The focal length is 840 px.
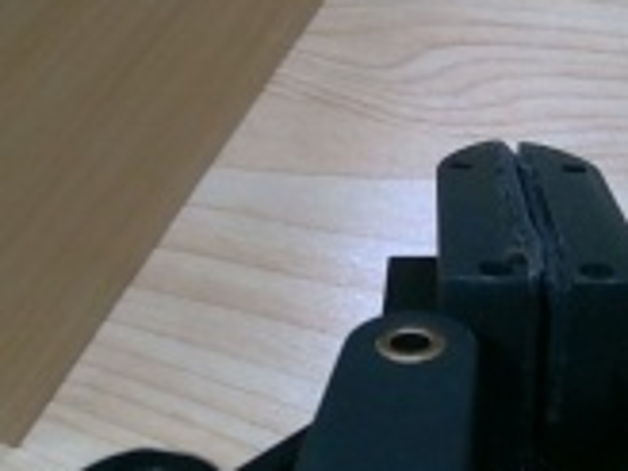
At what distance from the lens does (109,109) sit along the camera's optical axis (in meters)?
0.16

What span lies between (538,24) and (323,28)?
53 millimetres

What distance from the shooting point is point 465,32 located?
7.61 inches

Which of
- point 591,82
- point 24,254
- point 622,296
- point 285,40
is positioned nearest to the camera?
point 622,296

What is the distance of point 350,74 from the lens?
19.5 centimetres

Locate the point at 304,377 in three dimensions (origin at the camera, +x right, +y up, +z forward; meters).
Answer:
(-0.001, -0.026, 0.156)

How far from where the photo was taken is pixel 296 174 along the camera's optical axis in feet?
0.60

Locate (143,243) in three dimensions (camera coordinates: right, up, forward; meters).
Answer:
(-0.034, -0.001, 0.178)

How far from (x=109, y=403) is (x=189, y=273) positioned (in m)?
0.03

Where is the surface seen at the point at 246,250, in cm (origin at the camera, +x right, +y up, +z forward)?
(-1.3, -0.3, 17.5)

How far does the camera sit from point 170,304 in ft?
0.57

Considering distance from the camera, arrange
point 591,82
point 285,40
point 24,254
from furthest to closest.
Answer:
point 285,40 > point 591,82 > point 24,254

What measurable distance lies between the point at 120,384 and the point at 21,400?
17 mm

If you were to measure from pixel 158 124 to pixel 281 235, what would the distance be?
0.108 ft

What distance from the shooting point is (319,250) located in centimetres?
17.0

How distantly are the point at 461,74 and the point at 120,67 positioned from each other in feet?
0.24

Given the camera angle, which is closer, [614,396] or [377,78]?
[614,396]

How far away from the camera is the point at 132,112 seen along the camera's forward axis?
16.4 cm

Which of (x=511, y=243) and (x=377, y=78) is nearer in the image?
(x=511, y=243)

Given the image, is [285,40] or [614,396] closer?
[614,396]

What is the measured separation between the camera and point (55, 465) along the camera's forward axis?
0.16 metres

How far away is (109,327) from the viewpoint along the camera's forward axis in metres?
0.17

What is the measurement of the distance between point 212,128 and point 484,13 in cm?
7.0
